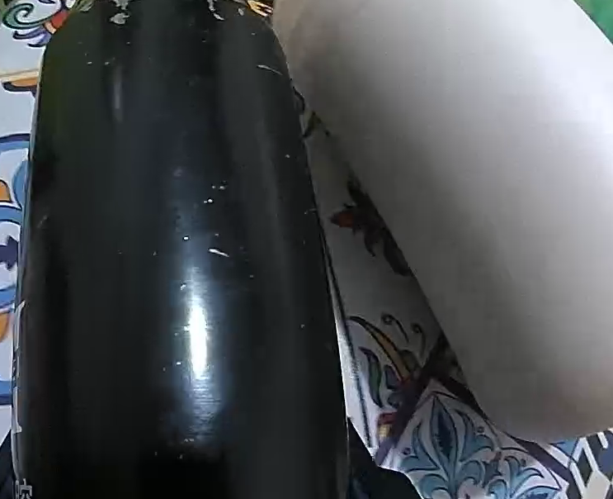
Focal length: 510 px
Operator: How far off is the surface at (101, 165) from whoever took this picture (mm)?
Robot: 82
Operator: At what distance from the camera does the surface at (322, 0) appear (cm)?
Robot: 11.8
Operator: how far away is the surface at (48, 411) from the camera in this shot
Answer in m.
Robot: 0.070
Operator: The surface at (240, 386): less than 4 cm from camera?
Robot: nope
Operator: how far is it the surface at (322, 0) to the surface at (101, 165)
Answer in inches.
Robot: 2.8
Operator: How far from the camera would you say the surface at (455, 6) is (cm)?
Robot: 10.0
